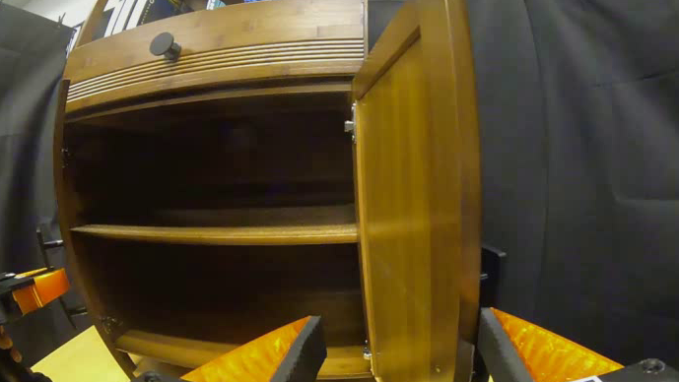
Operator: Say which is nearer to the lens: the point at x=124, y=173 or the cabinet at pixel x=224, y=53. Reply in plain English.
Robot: Between the cabinet at pixel x=224, y=53 and the point at x=124, y=173, the nearer to the camera turns out to be the cabinet at pixel x=224, y=53.
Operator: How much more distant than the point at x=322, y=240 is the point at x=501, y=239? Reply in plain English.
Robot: Seen from the camera, the point at x=501, y=239 lies further off than the point at x=322, y=240 by about 22.2 inches.
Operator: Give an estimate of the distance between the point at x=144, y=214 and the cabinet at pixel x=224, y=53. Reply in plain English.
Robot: The straight-line distance between the point at x=144, y=214 and the cabinet at pixel x=224, y=53 is 23.1 inches.
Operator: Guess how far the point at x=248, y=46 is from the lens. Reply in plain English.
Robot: The point at x=248, y=46 appears at a camera distance of 15.7 inches.
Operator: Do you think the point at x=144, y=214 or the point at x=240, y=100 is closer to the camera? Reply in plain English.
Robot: From the camera's viewpoint, the closer of the point at x=144, y=214 and the point at x=240, y=100 is the point at x=240, y=100.
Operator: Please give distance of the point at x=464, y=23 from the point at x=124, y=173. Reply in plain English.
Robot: The Euclidean distance from the point at x=464, y=23 to the point at x=124, y=173 measures 32.6 inches.
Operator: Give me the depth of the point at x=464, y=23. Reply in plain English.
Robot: Seen from the camera, the point at x=464, y=23 lies at a depth of 4.9 inches.
